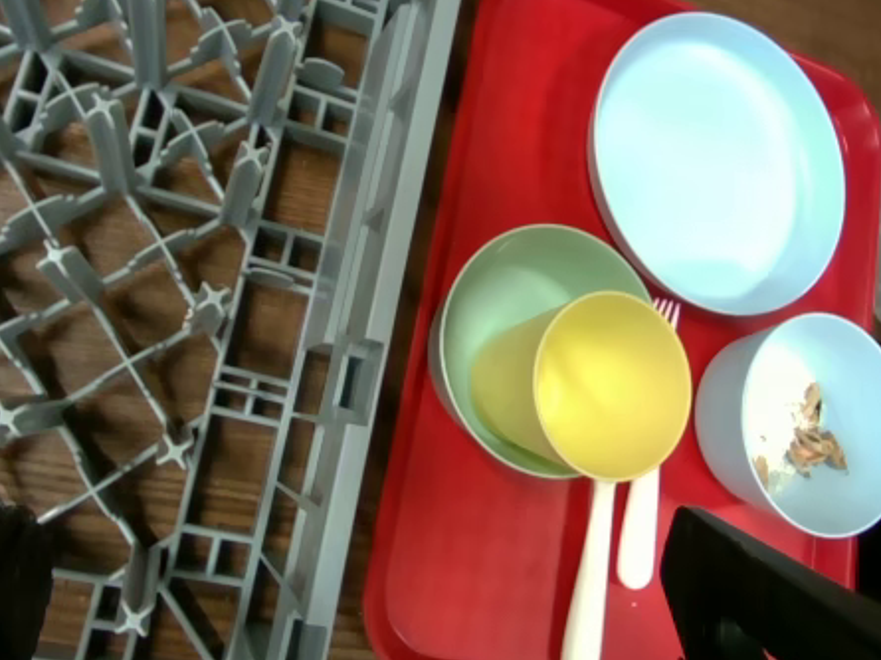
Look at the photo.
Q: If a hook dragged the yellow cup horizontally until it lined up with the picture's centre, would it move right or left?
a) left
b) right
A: a)
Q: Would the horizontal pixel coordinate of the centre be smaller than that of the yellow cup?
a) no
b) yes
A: b)
